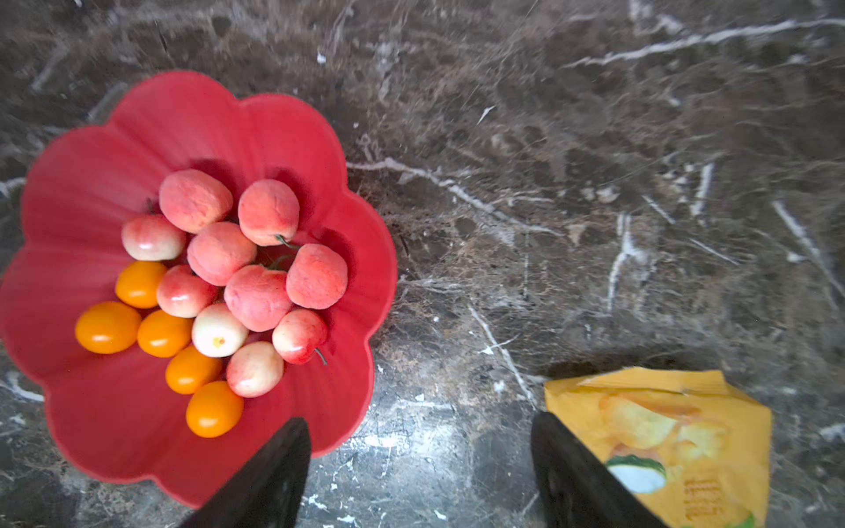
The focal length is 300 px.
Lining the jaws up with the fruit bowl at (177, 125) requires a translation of 17 centimetres to the left and 8 centimetres up.
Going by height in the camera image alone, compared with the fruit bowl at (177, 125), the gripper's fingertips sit lower.
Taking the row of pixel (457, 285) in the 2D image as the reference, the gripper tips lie below it.
